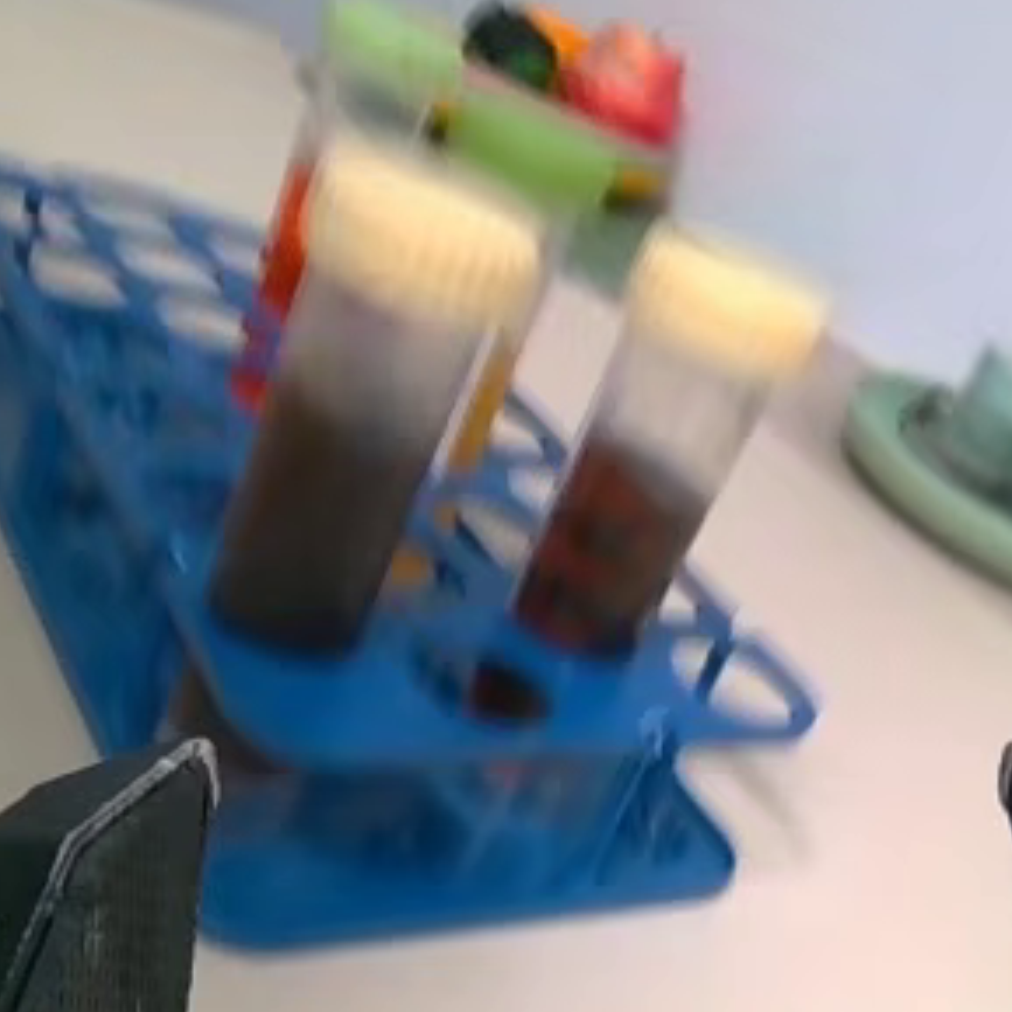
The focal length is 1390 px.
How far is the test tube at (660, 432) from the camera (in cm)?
25.2
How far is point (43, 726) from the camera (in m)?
0.262
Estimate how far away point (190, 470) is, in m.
0.266
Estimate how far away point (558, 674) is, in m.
0.259
